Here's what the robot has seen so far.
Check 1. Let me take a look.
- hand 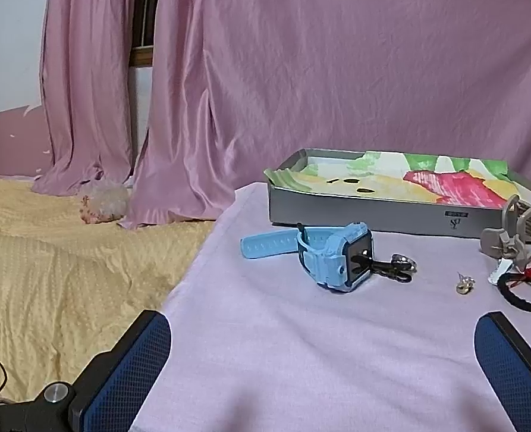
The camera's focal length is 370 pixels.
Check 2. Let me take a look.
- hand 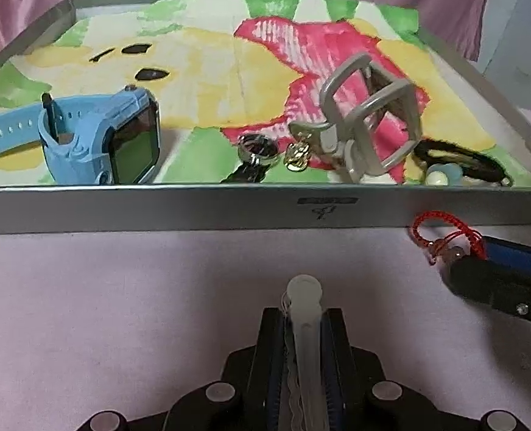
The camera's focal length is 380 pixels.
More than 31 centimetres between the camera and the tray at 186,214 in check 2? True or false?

false

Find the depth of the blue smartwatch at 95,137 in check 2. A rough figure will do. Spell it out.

twelve centimetres

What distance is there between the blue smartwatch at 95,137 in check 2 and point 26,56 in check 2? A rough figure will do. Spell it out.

eighteen centimetres

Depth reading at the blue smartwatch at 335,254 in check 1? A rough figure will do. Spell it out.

twenty-four centimetres

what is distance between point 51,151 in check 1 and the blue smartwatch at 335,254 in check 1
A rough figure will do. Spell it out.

one hundred eighty-four centimetres

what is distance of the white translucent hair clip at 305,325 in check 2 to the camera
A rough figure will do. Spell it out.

twelve centimetres

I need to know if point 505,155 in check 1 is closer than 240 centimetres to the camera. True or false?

true

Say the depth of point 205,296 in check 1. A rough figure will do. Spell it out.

twenty-four centimetres

